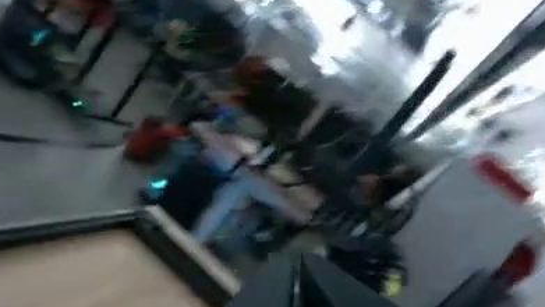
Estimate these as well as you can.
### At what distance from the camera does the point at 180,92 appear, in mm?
4370 millimetres

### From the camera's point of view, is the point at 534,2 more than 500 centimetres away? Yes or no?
No

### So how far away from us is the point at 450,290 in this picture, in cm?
307.7 centimetres

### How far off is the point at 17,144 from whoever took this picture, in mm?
2677 millimetres

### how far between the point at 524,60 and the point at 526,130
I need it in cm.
80.1 centimetres

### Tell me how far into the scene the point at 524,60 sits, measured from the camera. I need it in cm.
367.3 centimetres

